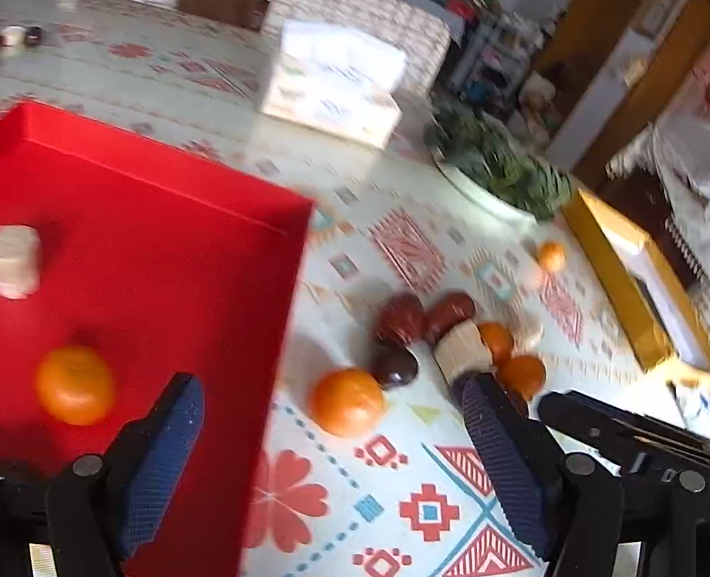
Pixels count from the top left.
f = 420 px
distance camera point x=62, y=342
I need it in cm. 16.8 cm
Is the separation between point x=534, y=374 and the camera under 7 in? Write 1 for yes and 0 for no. 0
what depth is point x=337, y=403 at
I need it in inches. 7.6 in
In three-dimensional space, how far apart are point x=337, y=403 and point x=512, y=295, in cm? 23.9 cm
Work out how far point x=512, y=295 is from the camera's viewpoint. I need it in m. 0.370 m
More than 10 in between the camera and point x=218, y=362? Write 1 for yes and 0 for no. 0
